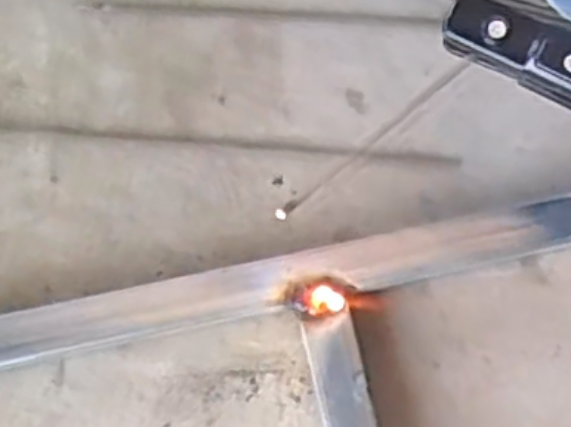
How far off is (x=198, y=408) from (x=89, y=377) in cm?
5.9

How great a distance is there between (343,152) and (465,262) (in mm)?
89

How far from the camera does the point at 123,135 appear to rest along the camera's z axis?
46.3cm

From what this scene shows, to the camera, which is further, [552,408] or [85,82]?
[85,82]

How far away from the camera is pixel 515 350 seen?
1.426ft

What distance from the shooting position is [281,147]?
461mm

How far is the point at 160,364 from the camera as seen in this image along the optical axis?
0.436m

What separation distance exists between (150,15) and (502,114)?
0.208 meters

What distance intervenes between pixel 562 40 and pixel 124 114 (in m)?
0.237

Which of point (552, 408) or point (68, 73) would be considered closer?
point (552, 408)

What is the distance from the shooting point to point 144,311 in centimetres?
41.8

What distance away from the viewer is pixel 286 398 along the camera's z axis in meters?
0.431

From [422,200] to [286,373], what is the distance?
118mm

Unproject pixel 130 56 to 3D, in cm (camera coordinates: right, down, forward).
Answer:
(-8.8, -8.9, 47.4)

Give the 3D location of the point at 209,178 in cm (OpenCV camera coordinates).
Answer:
(-4.2, -2.0, 45.9)

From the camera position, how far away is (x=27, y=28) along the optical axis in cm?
48.2

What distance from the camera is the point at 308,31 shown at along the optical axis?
1.566ft

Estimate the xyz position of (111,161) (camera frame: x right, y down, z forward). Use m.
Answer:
(-0.096, -0.028, 0.460)

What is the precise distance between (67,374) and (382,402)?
0.163 meters

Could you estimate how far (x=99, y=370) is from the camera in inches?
17.13

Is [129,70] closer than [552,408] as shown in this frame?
No
